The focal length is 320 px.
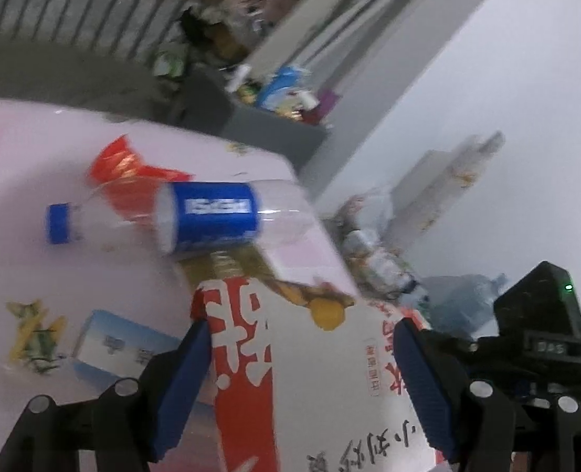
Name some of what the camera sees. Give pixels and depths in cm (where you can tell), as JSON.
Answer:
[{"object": "small blue carton", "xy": [116, 349]}, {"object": "empty Pepsi bottle", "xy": [210, 218], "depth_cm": 25.0}]

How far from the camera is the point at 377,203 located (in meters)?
1.66

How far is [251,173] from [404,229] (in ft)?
4.46

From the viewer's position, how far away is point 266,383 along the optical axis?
13.0 centimetres

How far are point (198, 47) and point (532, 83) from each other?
1.84 meters

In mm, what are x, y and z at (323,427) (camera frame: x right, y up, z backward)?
(15, -89, -131)

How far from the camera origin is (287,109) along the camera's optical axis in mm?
1138

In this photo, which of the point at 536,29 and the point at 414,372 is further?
the point at 536,29

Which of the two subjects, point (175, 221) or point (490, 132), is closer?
point (175, 221)

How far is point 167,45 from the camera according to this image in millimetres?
1832

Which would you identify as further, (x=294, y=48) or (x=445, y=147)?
(x=445, y=147)

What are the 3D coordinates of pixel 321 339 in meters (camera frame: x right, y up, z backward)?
(0.016, -0.052, -0.156)

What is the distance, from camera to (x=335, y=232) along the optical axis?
1.63 m

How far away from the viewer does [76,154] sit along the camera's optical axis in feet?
0.96

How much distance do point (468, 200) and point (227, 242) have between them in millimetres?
1624

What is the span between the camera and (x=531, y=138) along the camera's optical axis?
1.29 metres

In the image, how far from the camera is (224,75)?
1.08 metres

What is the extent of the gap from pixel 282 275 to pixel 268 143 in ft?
3.01
